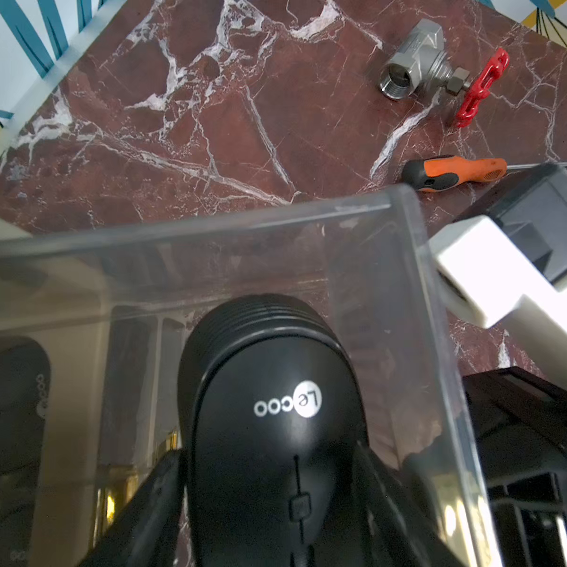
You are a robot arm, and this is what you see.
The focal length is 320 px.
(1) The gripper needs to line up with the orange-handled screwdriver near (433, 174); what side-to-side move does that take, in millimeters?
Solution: Right 155 millimeters
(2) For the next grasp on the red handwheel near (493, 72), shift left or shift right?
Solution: Right
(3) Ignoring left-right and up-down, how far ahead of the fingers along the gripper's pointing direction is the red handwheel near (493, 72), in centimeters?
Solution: ~27.0 centimeters
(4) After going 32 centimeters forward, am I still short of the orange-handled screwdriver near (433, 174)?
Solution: No
